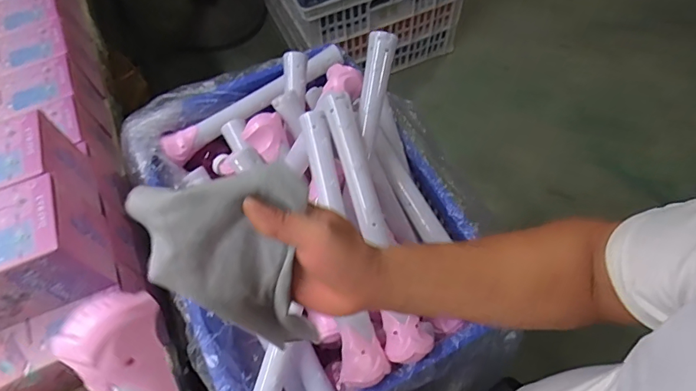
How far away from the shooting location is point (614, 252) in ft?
0.993

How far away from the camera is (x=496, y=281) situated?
34.3 cm

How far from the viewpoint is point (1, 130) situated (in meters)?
0.514

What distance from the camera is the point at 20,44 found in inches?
29.97

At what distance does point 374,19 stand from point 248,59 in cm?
69.5

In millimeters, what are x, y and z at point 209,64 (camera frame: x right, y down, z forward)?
(-589, -559, 1932)

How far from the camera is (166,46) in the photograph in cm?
180.3

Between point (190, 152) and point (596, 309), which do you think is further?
point (190, 152)

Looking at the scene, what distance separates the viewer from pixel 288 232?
0.950 feet

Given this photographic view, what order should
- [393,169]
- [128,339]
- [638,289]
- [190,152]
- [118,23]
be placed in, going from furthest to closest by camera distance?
[118,23]
[190,152]
[393,169]
[638,289]
[128,339]

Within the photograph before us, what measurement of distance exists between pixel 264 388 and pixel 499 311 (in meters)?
0.287

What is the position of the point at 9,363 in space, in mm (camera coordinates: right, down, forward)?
(-371, 184, 497)

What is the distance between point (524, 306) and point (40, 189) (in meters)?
0.477

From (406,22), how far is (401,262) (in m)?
1.485

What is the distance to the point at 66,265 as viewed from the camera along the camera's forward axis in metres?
0.455

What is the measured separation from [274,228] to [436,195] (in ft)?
1.182

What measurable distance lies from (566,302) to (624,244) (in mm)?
82

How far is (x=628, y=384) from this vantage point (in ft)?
0.865

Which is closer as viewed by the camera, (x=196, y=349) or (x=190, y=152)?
(x=196, y=349)

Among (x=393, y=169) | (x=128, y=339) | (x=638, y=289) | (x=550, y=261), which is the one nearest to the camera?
(x=128, y=339)

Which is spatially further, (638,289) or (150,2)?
(150,2)

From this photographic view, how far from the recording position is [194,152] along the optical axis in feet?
2.299

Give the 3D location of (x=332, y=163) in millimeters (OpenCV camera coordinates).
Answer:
(-18, -38, 538)
